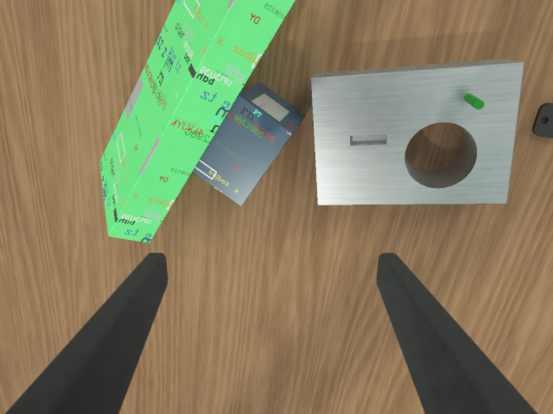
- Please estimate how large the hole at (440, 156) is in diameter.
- 4 centimeters
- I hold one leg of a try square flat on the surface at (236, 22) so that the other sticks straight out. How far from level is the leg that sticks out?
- 51°
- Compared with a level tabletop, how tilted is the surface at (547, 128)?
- 0°
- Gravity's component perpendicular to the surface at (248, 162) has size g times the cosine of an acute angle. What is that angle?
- 0°
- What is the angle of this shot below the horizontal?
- 65°
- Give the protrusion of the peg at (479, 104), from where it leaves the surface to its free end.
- 2 centimeters
